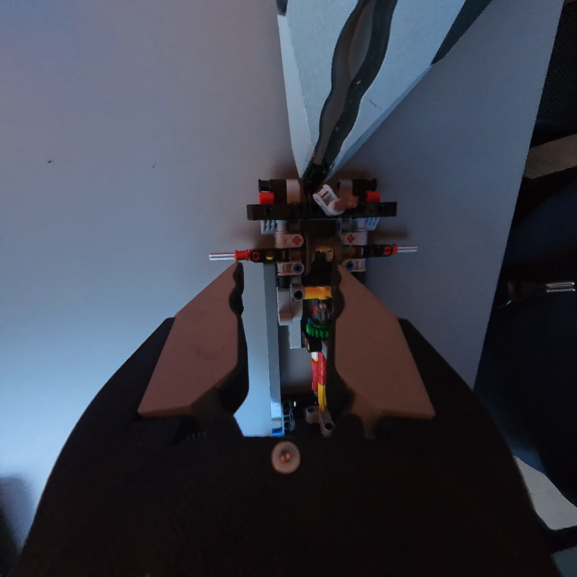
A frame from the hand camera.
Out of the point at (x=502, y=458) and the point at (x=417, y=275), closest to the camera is the point at (x=502, y=458).
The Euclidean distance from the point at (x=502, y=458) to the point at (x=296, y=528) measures 5 centimeters.
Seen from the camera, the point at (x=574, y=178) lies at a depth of 19 centimeters.
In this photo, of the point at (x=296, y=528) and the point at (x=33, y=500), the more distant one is the point at (x=33, y=500).
